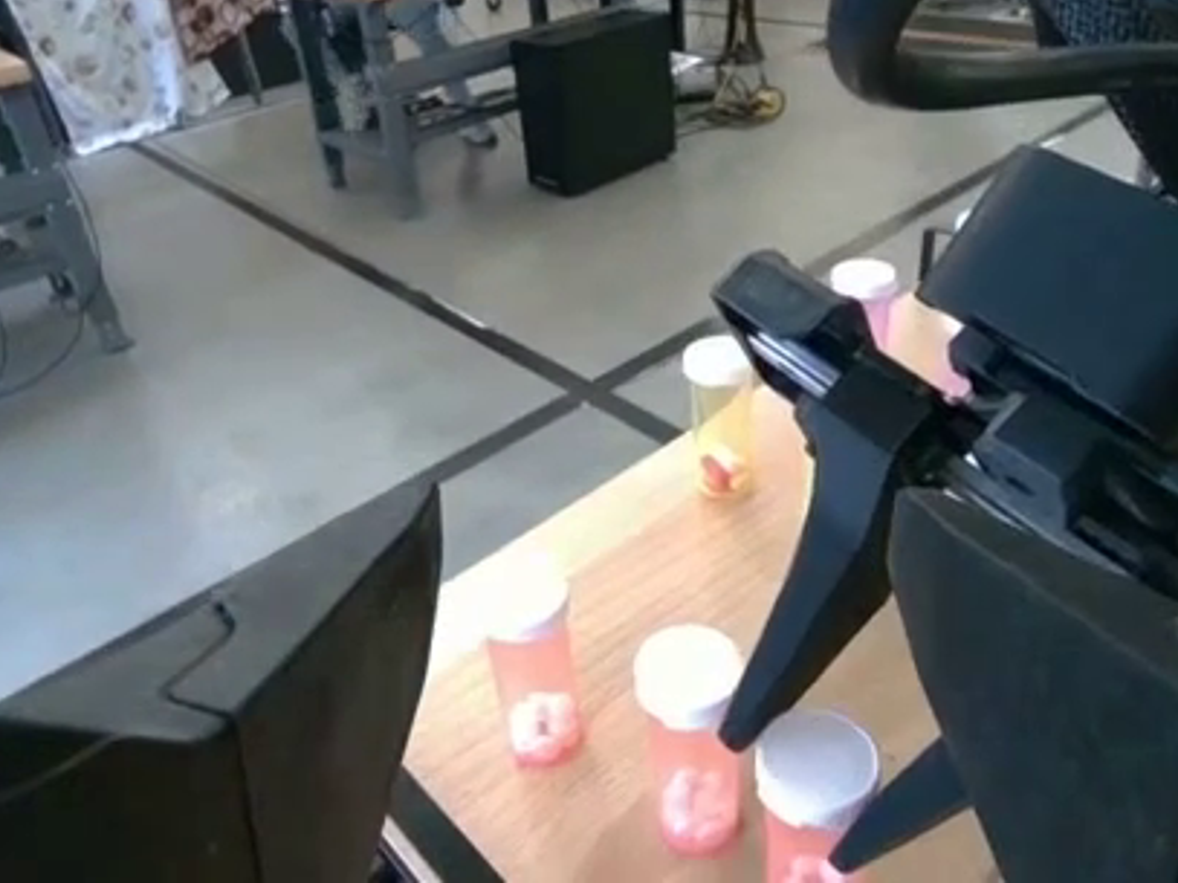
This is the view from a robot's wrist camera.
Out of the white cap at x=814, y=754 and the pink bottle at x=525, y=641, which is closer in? the white cap
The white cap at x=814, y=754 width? 2.6 centimeters
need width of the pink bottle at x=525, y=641 2.3 centimeters
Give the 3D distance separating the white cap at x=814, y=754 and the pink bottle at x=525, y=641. 8.2 centimeters
